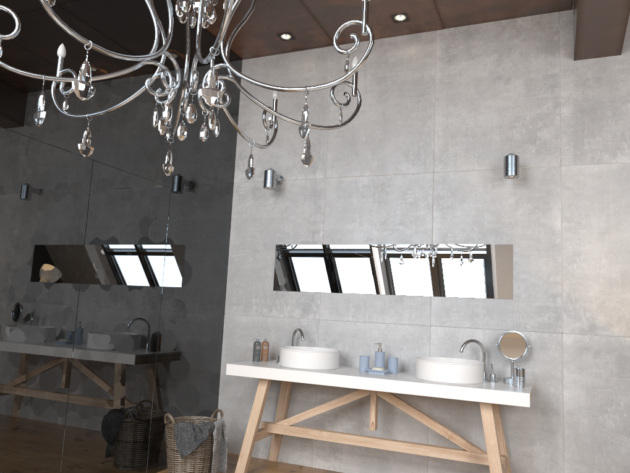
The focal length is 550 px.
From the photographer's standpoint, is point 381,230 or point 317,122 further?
point 317,122

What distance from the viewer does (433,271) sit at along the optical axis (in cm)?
398

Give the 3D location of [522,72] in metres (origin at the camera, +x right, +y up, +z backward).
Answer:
(1.49, 1.18, -3.94)

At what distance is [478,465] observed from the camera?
369 cm

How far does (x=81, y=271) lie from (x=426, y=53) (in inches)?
116

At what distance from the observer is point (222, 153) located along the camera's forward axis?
181 inches

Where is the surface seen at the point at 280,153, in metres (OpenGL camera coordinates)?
(-0.29, 0.70, -4.63)

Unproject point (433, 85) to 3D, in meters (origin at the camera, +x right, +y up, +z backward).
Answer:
(0.90, 1.16, -4.19)

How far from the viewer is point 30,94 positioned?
9.52ft

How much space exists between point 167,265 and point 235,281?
80 centimetres

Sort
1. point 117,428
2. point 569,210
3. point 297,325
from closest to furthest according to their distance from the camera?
point 117,428 < point 569,210 < point 297,325

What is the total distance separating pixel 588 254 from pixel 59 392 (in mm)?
3360

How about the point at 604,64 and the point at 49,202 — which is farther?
the point at 604,64

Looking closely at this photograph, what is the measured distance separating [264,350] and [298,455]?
2.78ft

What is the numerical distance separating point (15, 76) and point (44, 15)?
0.42 m

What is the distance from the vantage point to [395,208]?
4169 millimetres

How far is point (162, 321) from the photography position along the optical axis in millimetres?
3883

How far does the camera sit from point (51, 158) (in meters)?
3.02

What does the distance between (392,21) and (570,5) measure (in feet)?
4.06

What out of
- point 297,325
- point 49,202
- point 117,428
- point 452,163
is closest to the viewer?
point 49,202

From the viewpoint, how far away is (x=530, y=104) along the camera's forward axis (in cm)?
389

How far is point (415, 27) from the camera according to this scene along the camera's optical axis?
4.22m

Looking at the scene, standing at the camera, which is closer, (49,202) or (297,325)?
(49,202)
